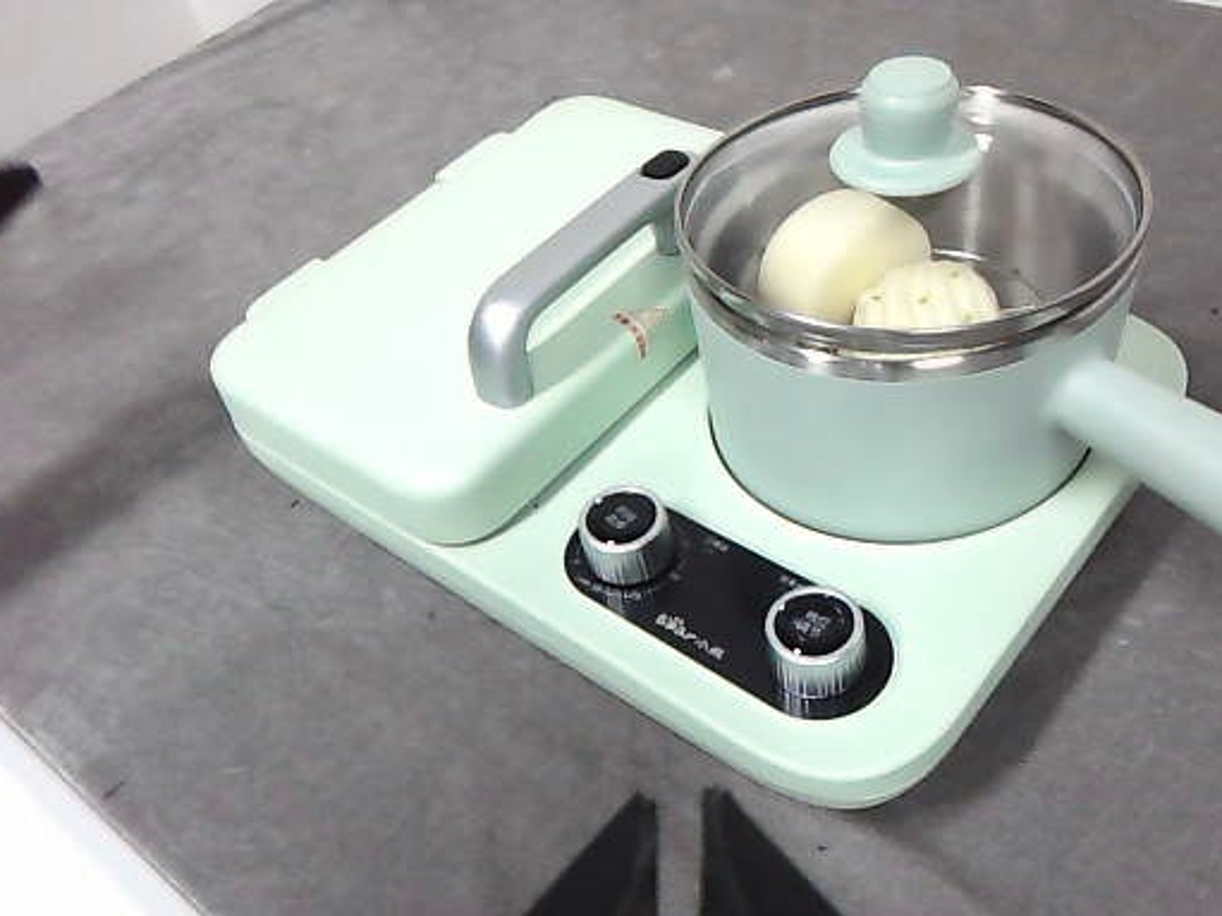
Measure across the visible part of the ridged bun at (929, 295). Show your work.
Actual size: about 4.6 cm
Edge pixels: (862, 295), (996, 295)
Size in pixels = 996 - 862 = 134 px
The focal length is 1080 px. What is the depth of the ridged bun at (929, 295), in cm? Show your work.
Depth = focal length * actual size / size in pixels = 1080 * 4.6 / 134 = 37.1 cm
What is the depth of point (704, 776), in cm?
40.5
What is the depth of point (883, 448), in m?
0.354
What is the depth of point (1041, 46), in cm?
70.1
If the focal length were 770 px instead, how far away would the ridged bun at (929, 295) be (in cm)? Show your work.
Depth = focal length * actual size / size in pixels = 770 * 4.6 / 134 = 26.4 cm
